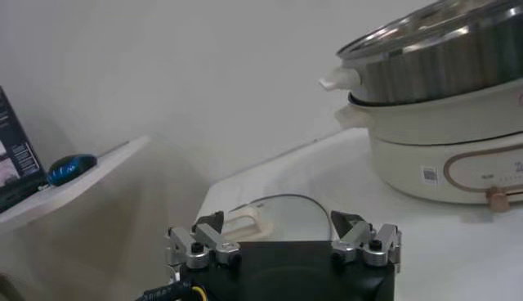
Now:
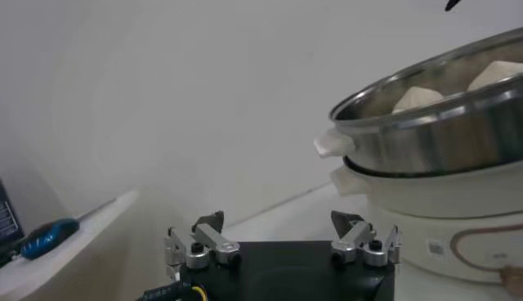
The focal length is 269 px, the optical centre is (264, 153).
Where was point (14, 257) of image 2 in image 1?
[40, 187]
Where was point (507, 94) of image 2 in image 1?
[512, 11]
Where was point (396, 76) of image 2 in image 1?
[408, 18]
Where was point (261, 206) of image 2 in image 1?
[266, 155]
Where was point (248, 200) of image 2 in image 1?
[254, 150]
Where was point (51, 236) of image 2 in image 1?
[72, 166]
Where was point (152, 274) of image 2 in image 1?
[163, 217]
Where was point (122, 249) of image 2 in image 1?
[135, 194]
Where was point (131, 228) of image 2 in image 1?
[142, 174]
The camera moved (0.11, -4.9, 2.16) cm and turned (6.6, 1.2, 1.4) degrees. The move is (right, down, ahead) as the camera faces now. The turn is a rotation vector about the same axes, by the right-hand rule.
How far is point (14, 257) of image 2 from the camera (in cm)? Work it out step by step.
Match in image 1: (40, 187)
Lens distortion: small
Without the rotation = (40, 187) rotated by (-6.6, -1.2, -1.4) degrees = (26, 226)
Disparity in y = 226 - 257 = -31 px
Pixels from centre = 226 - 153 = 73 px
Depth = (focal length * move down - pixels from centre * move ahead) / disparity = (269 * (-4.9) - 73 * 2.16) / (-31) = (-1318.1 - 157.68) / (-31) = -1475.78 / (-31) = 47.6 cm
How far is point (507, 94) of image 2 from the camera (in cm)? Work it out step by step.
Match in image 1: (512, 11)
Lens distortion: small
Without the rotation = (512, 11) rotated by (-6.6, -1.2, -1.4) degrees = (486, 45)
Disparity in y = 45 - 94 = -49 px
Pixels from centre = 45 - 153 = -108 px
Depth = (focal length * move down - pixels from centre * move ahead) / disparity = (269 * (-4.9) - (-108) * 2.16) / (-49) = (-1318.1 - (-233.28)) / (-49) = -1084.82 / (-49) = 22.1 cm
